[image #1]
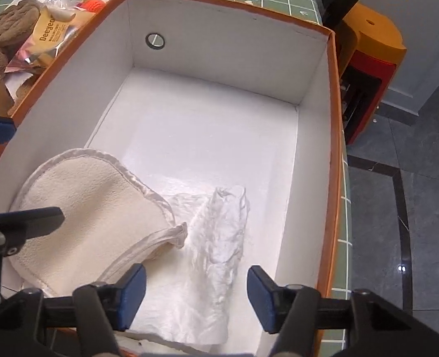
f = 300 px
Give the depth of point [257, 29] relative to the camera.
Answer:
28.2 centimeters
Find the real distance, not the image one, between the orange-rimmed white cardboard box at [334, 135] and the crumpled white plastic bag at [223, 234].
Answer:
10.6 centimeters
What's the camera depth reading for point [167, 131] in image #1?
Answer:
32.0 centimeters
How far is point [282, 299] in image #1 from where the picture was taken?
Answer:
10.0 centimeters
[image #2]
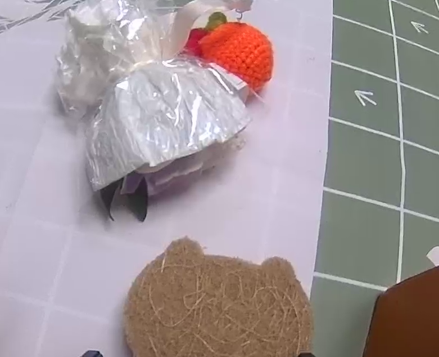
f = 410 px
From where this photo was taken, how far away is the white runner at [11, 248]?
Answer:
18.9 centimeters
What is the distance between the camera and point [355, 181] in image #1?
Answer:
125.0 centimeters
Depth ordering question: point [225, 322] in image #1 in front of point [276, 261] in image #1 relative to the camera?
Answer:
Yep
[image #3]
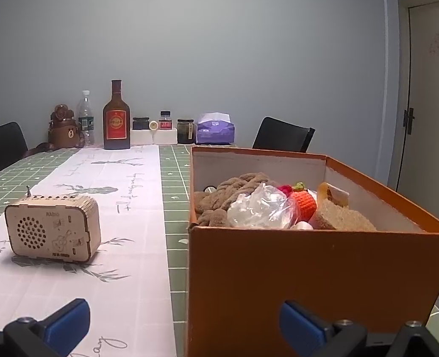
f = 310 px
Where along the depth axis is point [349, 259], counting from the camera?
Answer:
18.9 centimeters
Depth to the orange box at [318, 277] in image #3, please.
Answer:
19.0 centimeters
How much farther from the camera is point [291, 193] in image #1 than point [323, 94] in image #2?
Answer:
4.8 centimeters
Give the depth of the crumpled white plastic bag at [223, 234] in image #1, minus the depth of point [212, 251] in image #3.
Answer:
3.9 centimeters
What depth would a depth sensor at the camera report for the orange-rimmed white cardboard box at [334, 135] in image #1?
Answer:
20.6 centimeters
